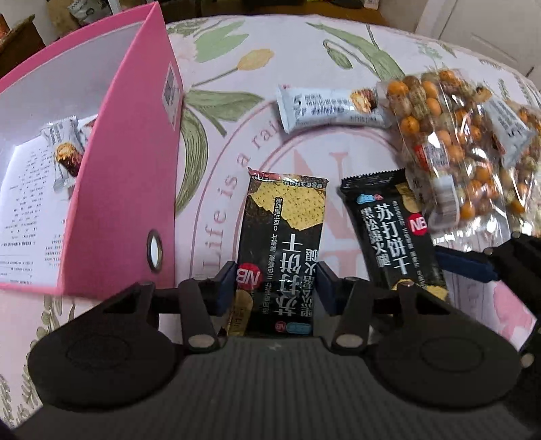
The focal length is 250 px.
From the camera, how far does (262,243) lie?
0.488 feet

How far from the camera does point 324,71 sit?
23.5 centimetres

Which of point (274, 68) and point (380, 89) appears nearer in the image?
point (380, 89)

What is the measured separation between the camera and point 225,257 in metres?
0.168

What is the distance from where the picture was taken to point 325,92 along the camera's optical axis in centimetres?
18.9

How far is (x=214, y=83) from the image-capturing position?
0.231 meters

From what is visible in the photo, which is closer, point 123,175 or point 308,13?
point 123,175

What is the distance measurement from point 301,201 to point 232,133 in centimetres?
9.1

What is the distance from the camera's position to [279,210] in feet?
0.514

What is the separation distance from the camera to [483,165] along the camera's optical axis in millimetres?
152

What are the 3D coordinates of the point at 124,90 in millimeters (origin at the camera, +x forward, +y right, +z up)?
(98, -73, 58)

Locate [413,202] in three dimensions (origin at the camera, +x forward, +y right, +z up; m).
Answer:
(0.169, 0.105, 0.004)

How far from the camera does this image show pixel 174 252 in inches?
6.68

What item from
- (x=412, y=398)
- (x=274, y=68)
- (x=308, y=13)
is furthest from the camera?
(x=308, y=13)

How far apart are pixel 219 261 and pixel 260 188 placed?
57mm

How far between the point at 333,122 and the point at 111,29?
0.208 m

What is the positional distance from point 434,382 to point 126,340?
0.260ft
